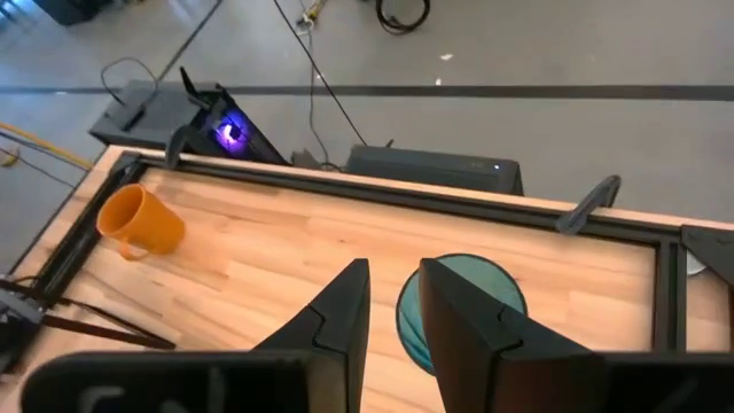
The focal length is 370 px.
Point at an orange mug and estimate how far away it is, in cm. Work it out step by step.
Position in the image: (135, 219)
Edges: (110, 196), (167, 253)
Size in the image = √((167 − 110)² + (253 − 196)²) = 81 px
Physical size ≈ 12.1 cm
Distance = focal length × physical size / size in the image = 370 × 12.1 / 81 = 55.3 cm
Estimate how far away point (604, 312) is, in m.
0.368
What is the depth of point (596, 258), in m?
0.395
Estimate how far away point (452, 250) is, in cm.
45.5
